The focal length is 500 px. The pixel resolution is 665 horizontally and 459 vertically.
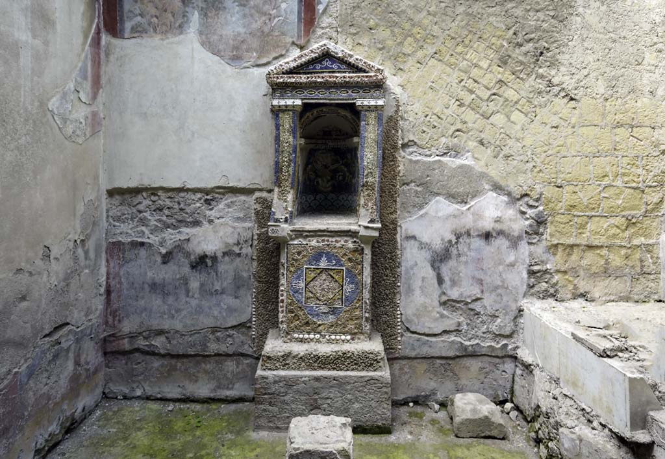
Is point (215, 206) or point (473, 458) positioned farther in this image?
point (215, 206)

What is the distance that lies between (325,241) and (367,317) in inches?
19.6

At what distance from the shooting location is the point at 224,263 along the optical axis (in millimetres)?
3207

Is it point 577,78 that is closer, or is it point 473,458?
point 473,458

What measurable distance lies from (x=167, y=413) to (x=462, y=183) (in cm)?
230

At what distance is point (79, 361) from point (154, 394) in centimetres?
55

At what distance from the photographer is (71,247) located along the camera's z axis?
2.80 meters

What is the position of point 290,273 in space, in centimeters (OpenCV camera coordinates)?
(-24, 25, 282)

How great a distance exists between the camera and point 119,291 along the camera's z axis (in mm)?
3219

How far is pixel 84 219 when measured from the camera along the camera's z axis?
2947 millimetres

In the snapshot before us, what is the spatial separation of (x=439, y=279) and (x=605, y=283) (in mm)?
1027

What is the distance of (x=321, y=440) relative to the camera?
2.05m

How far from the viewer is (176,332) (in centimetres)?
322

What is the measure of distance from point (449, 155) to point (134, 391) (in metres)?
2.52

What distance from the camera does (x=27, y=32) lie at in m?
2.40

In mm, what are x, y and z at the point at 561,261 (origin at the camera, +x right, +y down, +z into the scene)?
(1428, 199, 3119)

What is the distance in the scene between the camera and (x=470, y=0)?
10.2ft

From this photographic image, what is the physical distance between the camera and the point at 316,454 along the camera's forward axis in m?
1.97

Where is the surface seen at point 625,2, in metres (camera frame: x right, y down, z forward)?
(1.79, -1.39, 3.07)

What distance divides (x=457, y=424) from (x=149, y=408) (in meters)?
1.87
